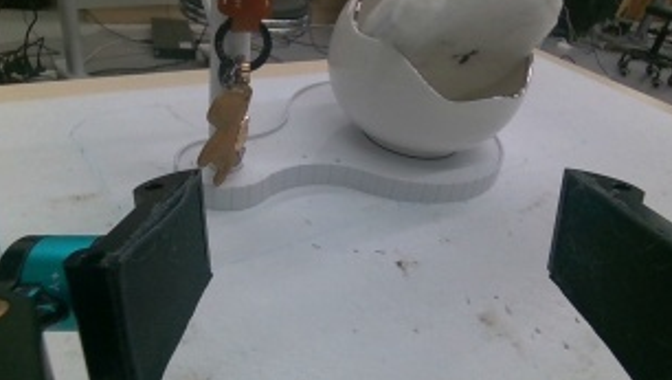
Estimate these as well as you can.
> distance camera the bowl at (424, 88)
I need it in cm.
27.3
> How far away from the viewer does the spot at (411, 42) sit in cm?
26.9
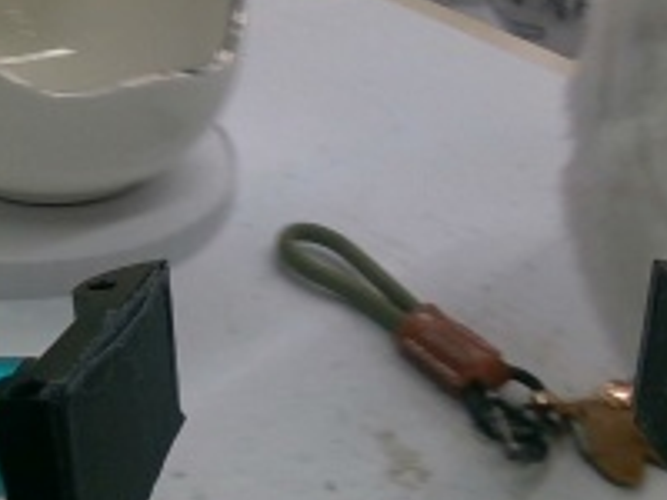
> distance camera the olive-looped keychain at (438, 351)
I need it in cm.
24.4
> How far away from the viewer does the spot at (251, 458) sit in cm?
20.4
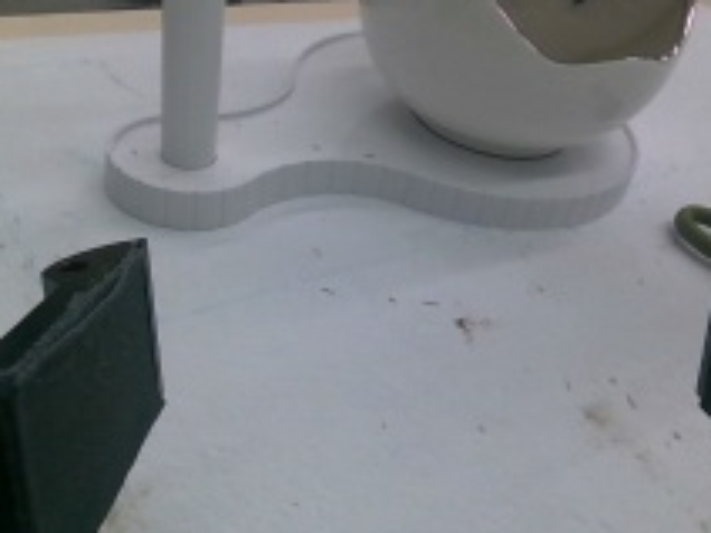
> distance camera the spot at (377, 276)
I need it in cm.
25.6
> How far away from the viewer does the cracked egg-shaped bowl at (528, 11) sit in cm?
27.2
